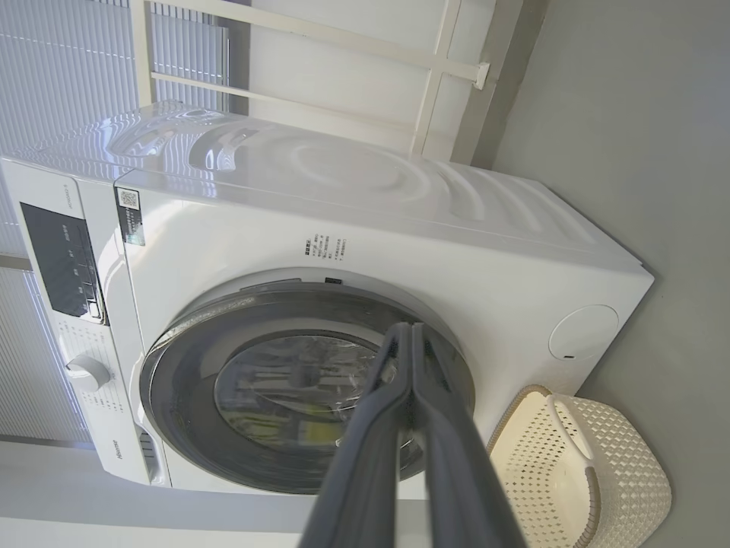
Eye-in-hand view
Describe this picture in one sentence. A dark gripper reaches toward a white front-loading washing machine, seen sideways, with a cream basket on the grey floor beside it.
Find the depth of the machine at pixel (x=400, y=221). In centimetres, please. Just the number. 44.9
what depth is point (x=509, y=129) at
In centimetres, please. Just the number. 107.9
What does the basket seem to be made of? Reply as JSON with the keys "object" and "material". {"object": "basket", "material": "plastic"}
